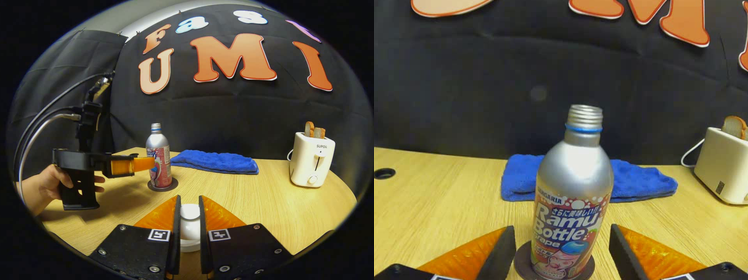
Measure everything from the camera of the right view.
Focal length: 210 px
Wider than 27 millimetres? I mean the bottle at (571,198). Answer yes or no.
Yes.
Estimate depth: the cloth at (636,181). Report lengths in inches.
About 15.6 inches.
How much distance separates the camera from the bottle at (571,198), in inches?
About 5.8 inches.
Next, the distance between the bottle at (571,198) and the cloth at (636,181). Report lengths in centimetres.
About 29.5 centimetres.
